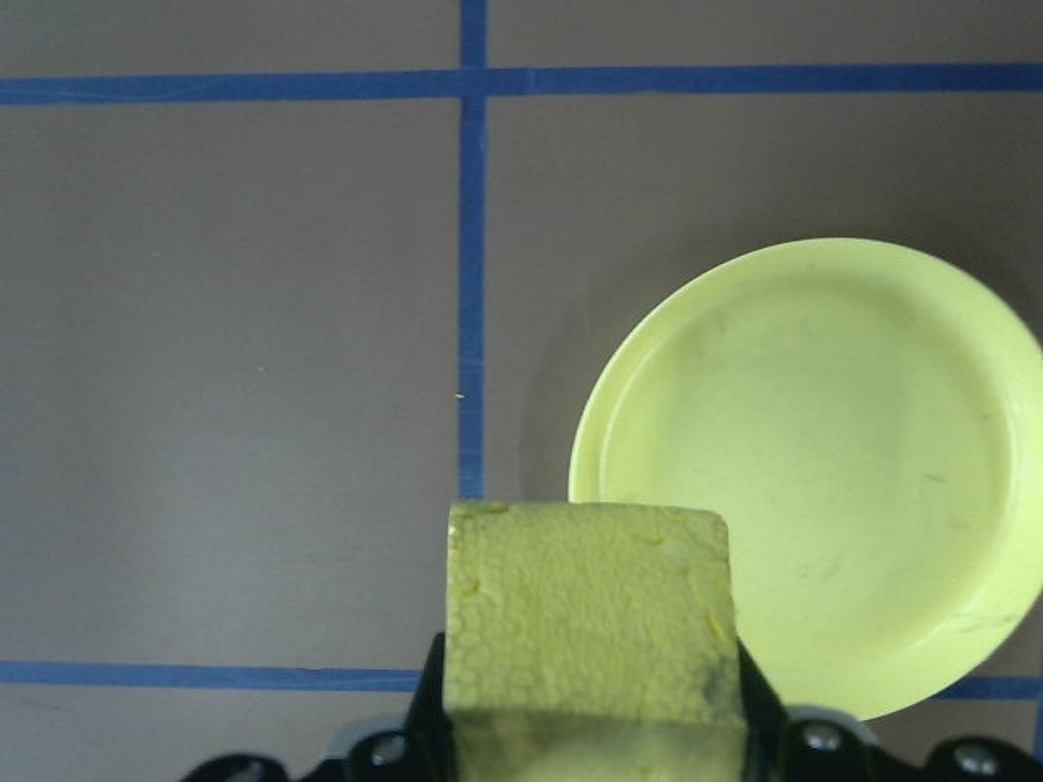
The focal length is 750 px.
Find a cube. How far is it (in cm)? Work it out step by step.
Pixel: (587, 611)
Edge pixels: (444, 641), (737, 641)
Size in pixels = 737 - 444 = 293 px
True size ≈ 5.2 cm
Depth = focal length * true size / size in pixels = 750 * 5.2 / 293 = 13.3 cm
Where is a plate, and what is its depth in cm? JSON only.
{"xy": [815, 473], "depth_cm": 29.5}
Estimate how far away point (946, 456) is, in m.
0.29
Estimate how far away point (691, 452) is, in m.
0.29
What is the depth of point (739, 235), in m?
0.29
